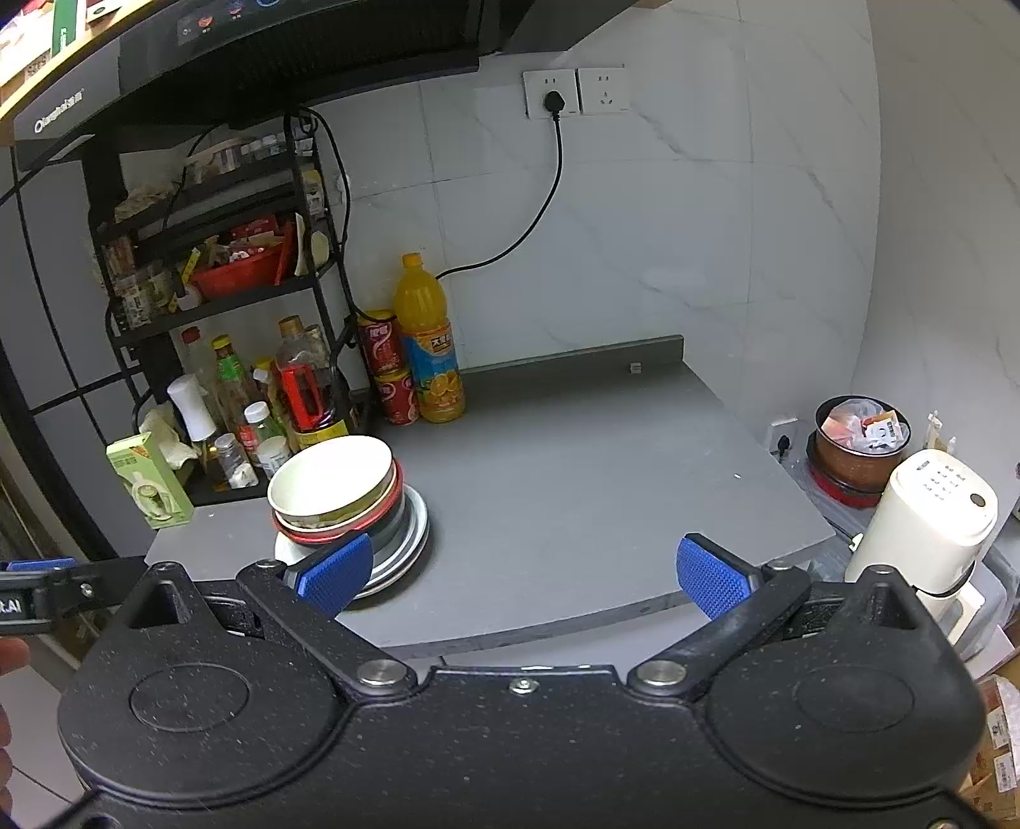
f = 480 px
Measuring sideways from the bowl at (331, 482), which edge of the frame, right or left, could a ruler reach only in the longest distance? Right.
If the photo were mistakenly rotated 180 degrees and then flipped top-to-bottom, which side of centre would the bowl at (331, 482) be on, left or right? Right.
